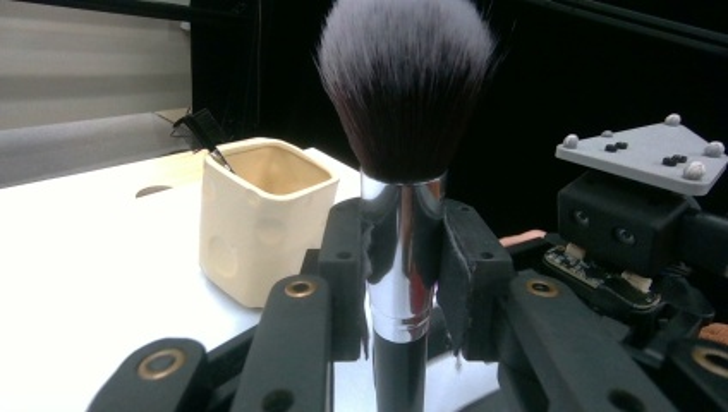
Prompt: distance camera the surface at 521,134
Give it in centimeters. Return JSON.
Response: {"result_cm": 83.4}

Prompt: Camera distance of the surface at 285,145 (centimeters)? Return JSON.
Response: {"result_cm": 31.8}

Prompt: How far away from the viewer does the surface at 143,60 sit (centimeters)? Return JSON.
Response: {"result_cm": 142.4}

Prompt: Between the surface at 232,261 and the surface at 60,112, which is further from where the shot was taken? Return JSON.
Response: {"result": "surface at 60,112"}

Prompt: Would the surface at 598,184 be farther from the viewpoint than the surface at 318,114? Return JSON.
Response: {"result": false}

